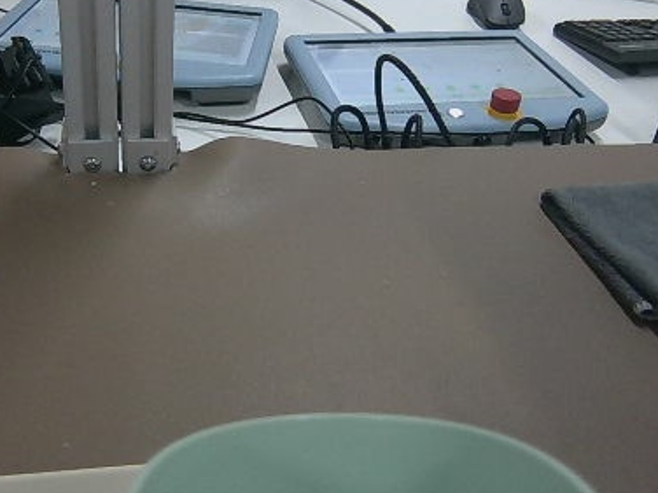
Question: The spot at (23, 212) farther than the spot at (51, 443) by? Don't use digits.
Answer: Twelve centimetres.

Question: Estimate the distance that separates the spot at (254, 277) and the spot at (574, 366). Don't use digits.
Answer: Seventeen centimetres.

Question: Which is nearer in depth, the spot at (0, 14) or the spot at (574, 366)?
Answer: The spot at (574, 366).

Question: depth from camera for the spot at (254, 277)
Don't use digits.
Answer: Forty-three centimetres.

Question: Guess how far the spot at (175, 472) is from the lens. Don't use digits.
Answer: Seventeen centimetres.

